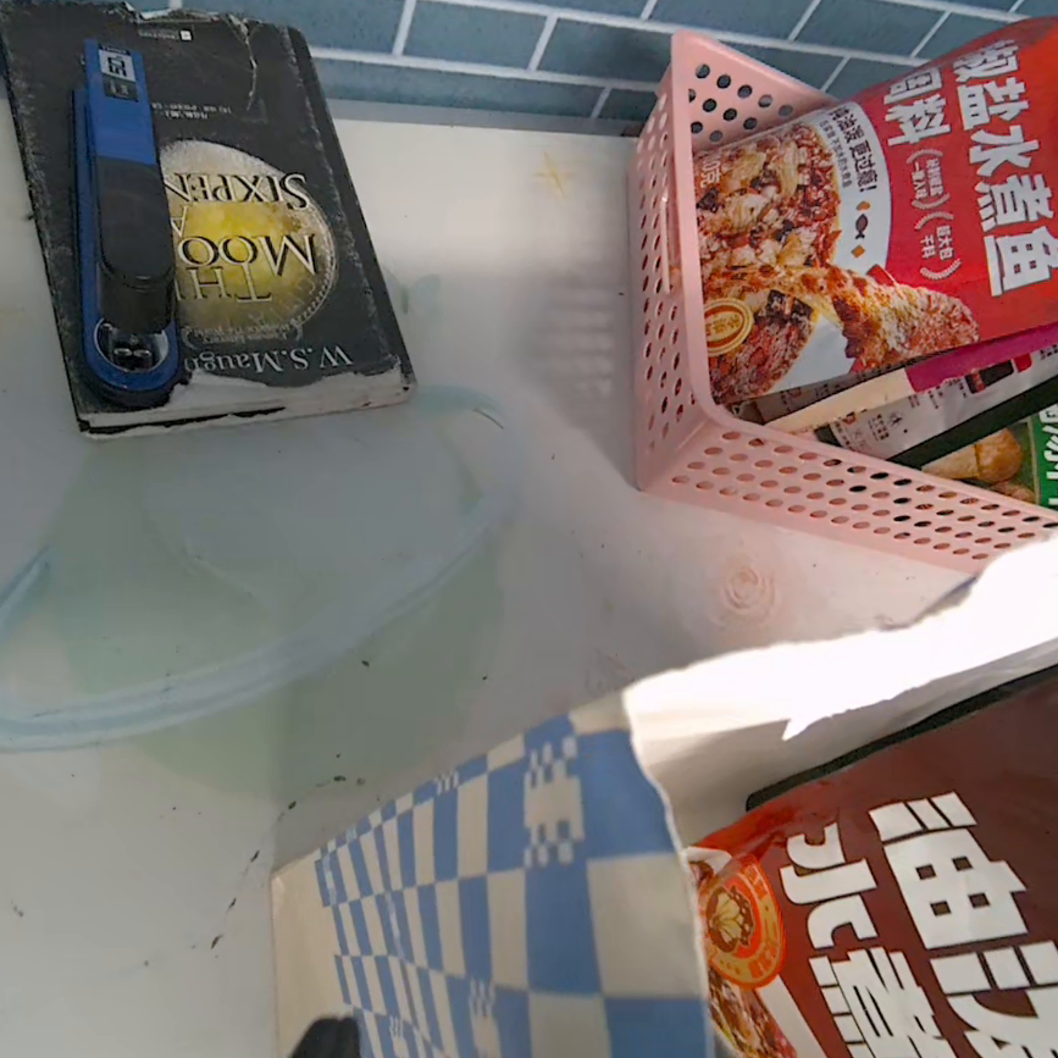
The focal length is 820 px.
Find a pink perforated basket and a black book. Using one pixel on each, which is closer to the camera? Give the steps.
Pink perforated basket: pixel (731, 465), depth ~ 42.1 cm
Black book: pixel (292, 333), depth ~ 38.1 cm
Comparison: 38.1 < 42.1
Answer: black book
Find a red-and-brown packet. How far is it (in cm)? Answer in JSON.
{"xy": [984, 200], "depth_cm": 39.0}
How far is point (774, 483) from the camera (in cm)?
43.6
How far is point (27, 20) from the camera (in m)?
0.382
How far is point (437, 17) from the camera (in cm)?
46.6
